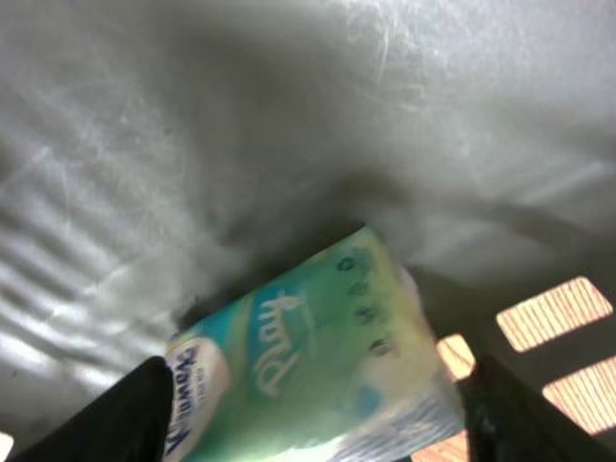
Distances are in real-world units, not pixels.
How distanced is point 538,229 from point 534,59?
49mm

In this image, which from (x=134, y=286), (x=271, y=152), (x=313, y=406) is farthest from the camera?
(x=134, y=286)

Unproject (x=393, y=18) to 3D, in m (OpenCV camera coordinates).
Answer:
(0.018, -0.045, 0.088)

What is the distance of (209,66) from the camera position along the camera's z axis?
90mm

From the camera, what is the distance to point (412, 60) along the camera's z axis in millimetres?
93

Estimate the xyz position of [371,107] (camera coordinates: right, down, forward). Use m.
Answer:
(0.015, -0.029, 0.098)

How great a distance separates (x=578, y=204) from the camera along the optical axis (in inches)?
4.59

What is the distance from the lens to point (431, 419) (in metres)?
0.073

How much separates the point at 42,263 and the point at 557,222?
0.147 metres

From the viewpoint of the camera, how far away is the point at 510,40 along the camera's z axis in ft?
0.301

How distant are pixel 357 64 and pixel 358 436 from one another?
76 millimetres

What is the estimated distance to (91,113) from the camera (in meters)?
0.094

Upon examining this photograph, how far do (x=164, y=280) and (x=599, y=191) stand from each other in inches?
4.95

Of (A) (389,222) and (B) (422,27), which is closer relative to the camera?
(B) (422,27)

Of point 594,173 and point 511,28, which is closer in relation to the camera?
point 511,28

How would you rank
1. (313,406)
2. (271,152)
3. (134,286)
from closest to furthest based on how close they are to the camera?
(313,406), (271,152), (134,286)

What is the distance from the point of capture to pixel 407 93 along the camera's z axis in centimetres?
9.7

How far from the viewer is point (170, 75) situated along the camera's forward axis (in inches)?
3.57

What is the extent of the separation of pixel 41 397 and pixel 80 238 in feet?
0.219

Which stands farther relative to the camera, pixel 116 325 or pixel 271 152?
pixel 116 325

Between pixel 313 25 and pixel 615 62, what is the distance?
2.78 inches

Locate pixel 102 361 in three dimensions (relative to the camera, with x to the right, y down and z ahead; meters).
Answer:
(-0.069, 0.044, 0.139)

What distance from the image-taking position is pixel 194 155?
0.333 feet
